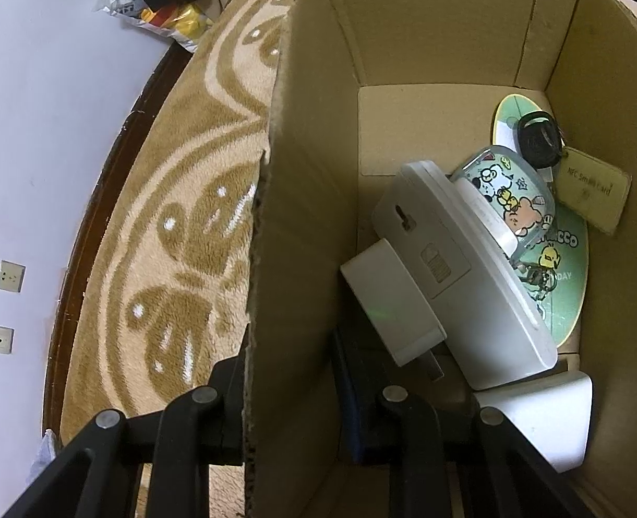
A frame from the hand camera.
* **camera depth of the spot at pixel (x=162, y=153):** 27.0 centimetres
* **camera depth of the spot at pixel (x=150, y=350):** 22.2 centimetres
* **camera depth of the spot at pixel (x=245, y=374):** 6.8 centimetres
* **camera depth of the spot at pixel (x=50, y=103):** 59.4 centimetres
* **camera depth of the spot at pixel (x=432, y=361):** 13.5 centimetres
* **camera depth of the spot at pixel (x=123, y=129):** 86.9 centimetres
